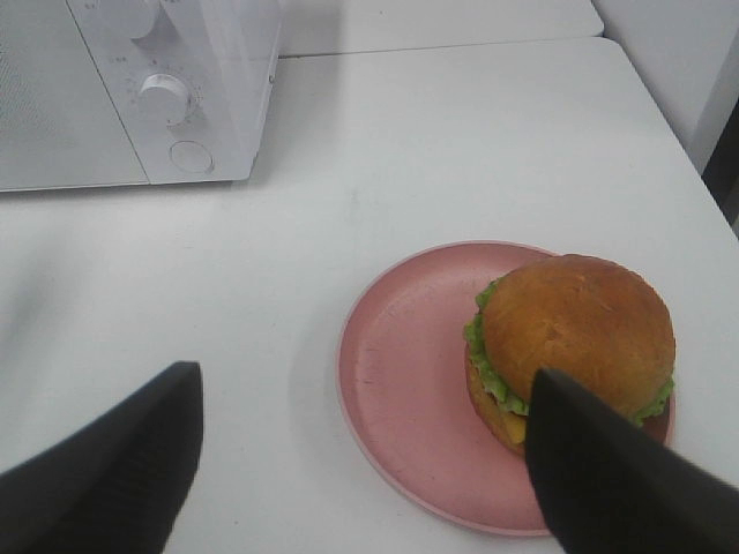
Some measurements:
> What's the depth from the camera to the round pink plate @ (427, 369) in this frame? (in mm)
around 373mm
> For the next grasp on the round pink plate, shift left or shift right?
right
